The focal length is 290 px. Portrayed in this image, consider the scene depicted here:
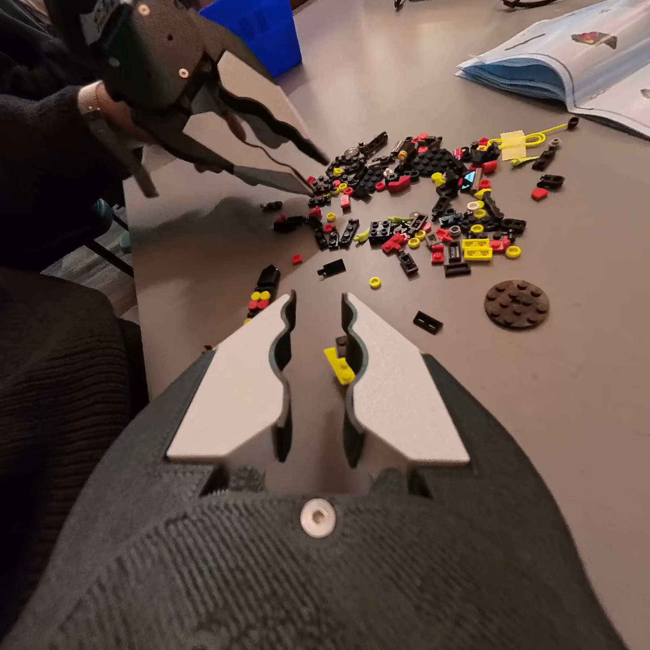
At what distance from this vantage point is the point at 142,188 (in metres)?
0.290

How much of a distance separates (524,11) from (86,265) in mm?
2219

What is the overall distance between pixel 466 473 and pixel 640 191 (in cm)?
23.6

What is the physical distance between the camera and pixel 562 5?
0.301 m

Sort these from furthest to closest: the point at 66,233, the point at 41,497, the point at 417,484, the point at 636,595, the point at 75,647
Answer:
1. the point at 66,233
2. the point at 41,497
3. the point at 636,595
4. the point at 417,484
5. the point at 75,647

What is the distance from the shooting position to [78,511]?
54 mm

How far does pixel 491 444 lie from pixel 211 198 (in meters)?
0.366

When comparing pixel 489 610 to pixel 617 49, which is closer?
pixel 489 610

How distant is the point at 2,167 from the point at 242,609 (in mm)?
391

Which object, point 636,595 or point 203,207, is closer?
point 636,595

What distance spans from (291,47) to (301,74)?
0.041m

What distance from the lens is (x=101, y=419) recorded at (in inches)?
7.02

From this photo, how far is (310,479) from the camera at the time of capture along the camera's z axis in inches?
6.38

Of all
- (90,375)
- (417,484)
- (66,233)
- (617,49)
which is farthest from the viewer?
(66,233)

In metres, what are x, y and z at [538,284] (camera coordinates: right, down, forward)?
(0.129, -0.025, 0.174)

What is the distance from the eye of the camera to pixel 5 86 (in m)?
0.605

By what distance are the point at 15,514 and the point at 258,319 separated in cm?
17.0

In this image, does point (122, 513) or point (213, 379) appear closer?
point (122, 513)

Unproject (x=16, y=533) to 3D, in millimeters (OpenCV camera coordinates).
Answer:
(-156, 105, 144)

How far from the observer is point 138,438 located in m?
0.067

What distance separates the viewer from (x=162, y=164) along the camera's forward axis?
42.6 cm

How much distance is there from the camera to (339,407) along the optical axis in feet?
0.577

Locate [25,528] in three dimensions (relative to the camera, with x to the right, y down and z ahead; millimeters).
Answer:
(-155, 105, 147)
